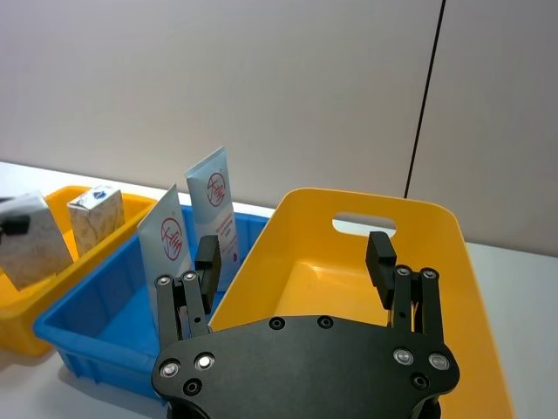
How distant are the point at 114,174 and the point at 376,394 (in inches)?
29.29

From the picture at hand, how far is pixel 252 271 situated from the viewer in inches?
12.82

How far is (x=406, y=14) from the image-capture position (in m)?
0.424

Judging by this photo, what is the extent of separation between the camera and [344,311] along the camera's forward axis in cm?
42.4

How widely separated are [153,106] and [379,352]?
23.91 inches

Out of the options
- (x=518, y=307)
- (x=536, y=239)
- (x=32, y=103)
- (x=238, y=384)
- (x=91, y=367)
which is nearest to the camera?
(x=238, y=384)

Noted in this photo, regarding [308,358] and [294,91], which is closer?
[308,358]

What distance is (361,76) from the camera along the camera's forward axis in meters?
0.475

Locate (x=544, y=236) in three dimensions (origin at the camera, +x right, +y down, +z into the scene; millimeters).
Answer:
(381, 41, 489)

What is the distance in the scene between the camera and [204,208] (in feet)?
1.214

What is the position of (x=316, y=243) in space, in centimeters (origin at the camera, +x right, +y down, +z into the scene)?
(4.9, 5.0, 47.6)

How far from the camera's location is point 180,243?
317 millimetres

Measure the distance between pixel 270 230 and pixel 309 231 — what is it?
0.328 feet

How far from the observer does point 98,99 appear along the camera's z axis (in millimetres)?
640

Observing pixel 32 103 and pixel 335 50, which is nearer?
pixel 335 50

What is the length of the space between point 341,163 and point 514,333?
31.9cm

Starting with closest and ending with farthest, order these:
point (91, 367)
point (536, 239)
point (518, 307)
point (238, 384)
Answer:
point (238, 384)
point (91, 367)
point (518, 307)
point (536, 239)

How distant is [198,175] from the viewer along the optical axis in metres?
0.344

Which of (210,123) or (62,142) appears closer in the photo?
(210,123)

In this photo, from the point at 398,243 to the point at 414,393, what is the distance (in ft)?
1.153

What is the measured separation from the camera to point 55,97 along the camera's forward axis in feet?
2.202

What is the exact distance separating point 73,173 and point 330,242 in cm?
62.0

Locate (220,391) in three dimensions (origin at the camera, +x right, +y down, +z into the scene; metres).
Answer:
(-0.018, 0.054, 0.101)
